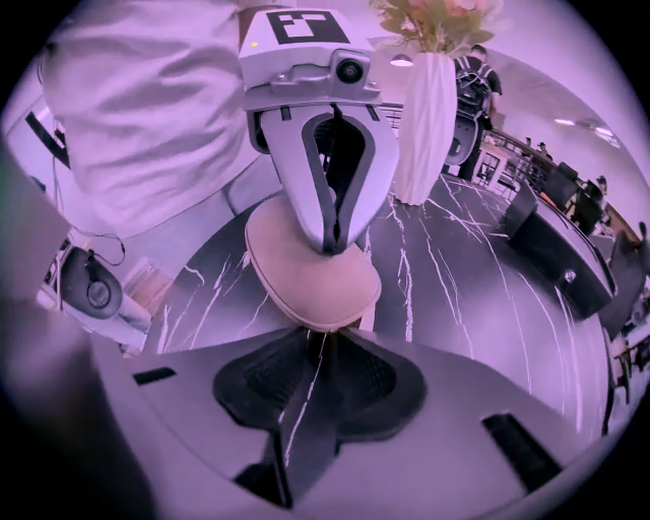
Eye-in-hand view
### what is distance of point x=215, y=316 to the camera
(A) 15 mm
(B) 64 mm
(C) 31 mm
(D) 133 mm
(D) 133 mm

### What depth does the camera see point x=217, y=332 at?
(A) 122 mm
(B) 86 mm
(A) 122 mm

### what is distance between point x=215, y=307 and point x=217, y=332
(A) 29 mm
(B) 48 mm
(A) 29 mm

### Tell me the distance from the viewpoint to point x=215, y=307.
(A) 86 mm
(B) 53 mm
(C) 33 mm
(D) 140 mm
(D) 140 mm

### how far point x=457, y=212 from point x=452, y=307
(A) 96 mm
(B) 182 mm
(B) 182 mm

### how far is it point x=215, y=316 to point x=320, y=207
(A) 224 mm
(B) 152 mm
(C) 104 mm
(B) 152 mm

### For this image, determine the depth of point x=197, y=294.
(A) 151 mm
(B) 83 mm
(A) 151 mm

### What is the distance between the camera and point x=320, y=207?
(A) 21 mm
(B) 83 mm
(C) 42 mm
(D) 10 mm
(B) 83 mm

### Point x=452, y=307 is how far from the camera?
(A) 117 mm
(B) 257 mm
(A) 117 mm

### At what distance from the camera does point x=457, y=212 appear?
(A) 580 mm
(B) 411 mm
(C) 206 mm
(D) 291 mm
(C) 206 mm

